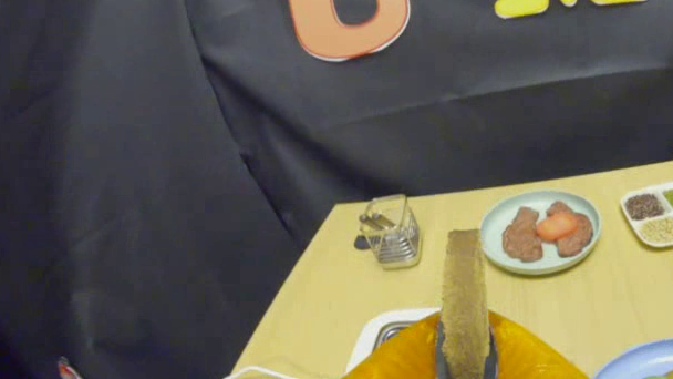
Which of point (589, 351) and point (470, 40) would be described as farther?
point (470, 40)

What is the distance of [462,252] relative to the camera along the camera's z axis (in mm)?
138

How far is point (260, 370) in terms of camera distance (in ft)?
1.523

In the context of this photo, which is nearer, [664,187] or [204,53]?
[664,187]

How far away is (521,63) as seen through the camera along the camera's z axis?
626 mm

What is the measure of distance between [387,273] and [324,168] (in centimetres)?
45.9

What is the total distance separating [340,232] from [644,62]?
79.1 centimetres

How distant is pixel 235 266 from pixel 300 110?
0.524 metres

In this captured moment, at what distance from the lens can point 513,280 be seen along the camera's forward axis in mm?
452

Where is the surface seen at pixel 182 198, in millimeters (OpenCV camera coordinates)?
(-417, 37, 868)

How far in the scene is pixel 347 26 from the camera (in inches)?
28.78

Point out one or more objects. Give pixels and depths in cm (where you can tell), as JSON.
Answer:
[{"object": "orange toaster", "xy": [393, 372], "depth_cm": 9.6}, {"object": "clear glass holder", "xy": [391, 231]}, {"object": "brown bread slice", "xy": [464, 306], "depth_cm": 11.3}, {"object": "pale green plate", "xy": [498, 245], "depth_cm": 51.7}]

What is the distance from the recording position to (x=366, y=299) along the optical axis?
0.546m

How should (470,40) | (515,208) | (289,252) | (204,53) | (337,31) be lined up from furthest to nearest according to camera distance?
1. (289,252)
2. (204,53)
3. (337,31)
4. (470,40)
5. (515,208)

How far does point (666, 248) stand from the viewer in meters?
0.343

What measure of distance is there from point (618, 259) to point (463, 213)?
12.37 inches

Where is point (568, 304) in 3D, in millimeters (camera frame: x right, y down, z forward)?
(280, 183, 369)

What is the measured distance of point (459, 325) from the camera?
0.349 feet
